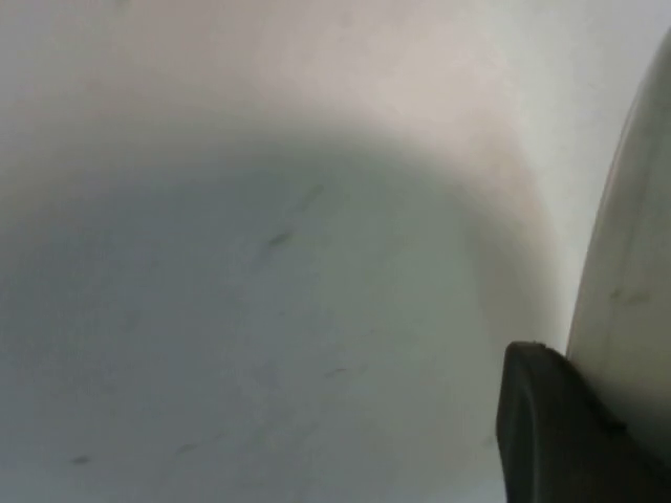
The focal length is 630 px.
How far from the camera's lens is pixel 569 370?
0.346 feet

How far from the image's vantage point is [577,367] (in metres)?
0.110

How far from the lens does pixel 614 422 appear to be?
0.098m

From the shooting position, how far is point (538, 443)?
8.2 cm

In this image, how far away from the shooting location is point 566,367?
0.106 meters

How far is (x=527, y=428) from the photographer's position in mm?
87

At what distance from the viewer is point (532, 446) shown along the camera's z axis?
0.082m

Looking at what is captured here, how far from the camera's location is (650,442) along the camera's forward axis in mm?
88
